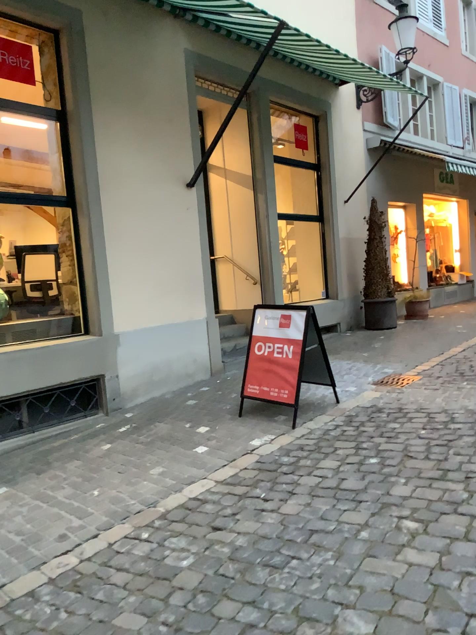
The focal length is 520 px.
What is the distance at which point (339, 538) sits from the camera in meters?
2.57

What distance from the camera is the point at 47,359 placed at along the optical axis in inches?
190

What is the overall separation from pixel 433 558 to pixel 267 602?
75 centimetres

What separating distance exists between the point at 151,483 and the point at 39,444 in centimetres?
142

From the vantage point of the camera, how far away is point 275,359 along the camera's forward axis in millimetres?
4688

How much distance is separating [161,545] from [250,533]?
48 cm

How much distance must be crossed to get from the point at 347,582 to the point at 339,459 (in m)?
1.43

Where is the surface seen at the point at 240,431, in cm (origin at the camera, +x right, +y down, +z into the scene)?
(3, 102, 445)

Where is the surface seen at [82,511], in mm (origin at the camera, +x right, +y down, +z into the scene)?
(-971, 1255, 3287)

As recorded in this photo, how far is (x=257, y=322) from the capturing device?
485 centimetres

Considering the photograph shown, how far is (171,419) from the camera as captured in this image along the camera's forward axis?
15.9 feet

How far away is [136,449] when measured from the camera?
4230 millimetres

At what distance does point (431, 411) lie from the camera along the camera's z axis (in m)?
4.30

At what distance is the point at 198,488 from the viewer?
3436 millimetres

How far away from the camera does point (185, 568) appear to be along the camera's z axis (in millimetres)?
2520

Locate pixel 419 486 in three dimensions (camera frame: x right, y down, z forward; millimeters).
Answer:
(1035, 998, 2984)
